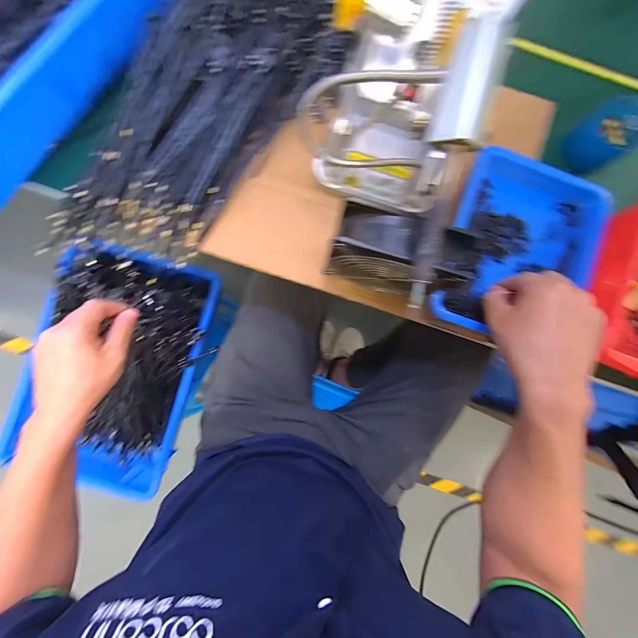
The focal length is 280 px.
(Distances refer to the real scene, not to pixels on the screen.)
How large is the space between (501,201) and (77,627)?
54.1cm

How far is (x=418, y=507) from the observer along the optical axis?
60.1 cm

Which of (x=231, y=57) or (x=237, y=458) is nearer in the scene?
(x=231, y=57)

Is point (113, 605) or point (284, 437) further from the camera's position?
point (284, 437)

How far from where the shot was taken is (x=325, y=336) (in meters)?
0.902

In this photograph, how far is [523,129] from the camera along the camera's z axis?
36.9cm

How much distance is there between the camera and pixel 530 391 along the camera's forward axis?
259mm

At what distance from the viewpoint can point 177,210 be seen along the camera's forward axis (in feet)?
1.088

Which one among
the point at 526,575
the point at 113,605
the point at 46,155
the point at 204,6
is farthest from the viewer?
the point at 46,155

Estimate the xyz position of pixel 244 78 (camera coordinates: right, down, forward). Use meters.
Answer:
(-0.083, -0.269, 0.318)

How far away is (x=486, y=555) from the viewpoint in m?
0.326

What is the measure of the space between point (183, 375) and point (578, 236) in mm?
639

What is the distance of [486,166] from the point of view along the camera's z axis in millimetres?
339

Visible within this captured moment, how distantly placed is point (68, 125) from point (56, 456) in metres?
0.374

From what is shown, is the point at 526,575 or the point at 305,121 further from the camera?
the point at 305,121

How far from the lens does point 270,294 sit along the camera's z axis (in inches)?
19.73

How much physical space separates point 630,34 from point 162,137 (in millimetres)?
698

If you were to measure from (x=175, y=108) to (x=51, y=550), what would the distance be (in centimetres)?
47.5

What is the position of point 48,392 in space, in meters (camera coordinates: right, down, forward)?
(-0.274, 0.074, 0.289)

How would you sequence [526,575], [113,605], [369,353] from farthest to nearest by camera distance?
[369,353]
[526,575]
[113,605]

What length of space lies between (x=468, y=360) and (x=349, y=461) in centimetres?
25.7

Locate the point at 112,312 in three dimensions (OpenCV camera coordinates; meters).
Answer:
(-0.252, -0.009, 0.348)

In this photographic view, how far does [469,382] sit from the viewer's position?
1.570ft
